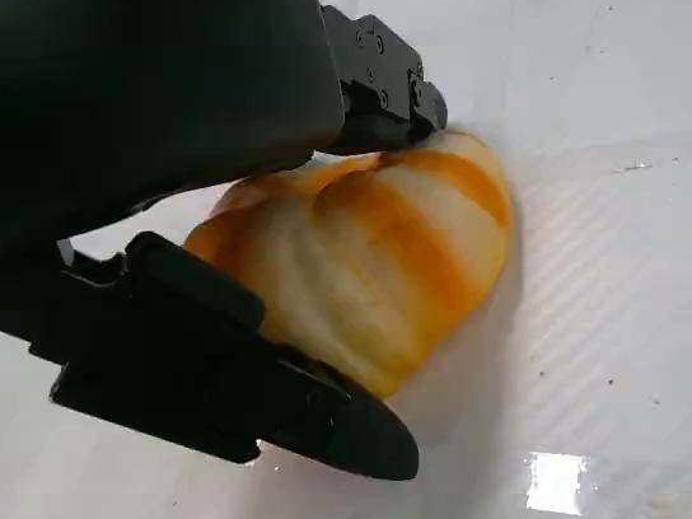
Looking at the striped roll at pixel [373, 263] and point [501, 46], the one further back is point [501, 46].
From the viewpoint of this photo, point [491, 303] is 6 inches away.
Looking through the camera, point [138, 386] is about 3 inches away.
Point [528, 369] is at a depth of 5 inches.
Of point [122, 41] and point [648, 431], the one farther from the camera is point [648, 431].
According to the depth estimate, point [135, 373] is 3 inches from the camera.
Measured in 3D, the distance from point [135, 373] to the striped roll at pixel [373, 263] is 2 inches.
